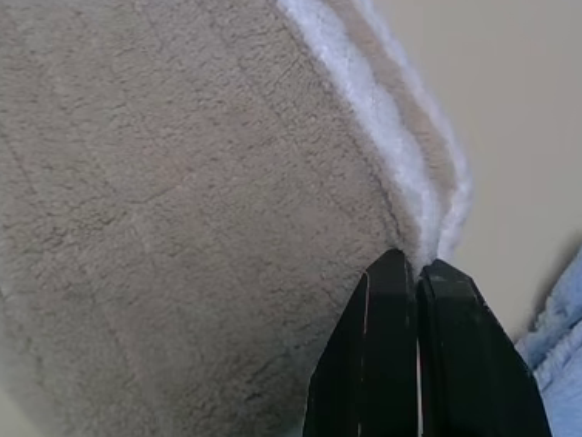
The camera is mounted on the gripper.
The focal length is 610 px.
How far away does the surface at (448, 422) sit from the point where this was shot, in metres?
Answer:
about 0.076 m
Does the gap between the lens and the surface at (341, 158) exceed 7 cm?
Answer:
yep
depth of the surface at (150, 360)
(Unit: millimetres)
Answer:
about 129 mm
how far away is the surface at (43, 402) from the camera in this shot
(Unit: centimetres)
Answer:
about 12.3 cm
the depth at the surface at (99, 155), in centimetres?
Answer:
about 13.6 cm
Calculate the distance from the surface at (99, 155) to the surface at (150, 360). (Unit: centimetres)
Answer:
about 4.6 cm
